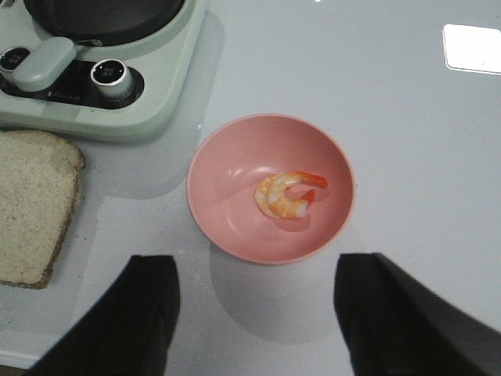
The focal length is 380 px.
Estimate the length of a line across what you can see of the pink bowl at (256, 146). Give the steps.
True size: about 13.3 cm
Edges: (187, 189), (355, 189)
Apparent size = 355 - 187 = 168 px
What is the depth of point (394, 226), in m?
0.352
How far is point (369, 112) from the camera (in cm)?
41.2
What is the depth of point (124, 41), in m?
0.374
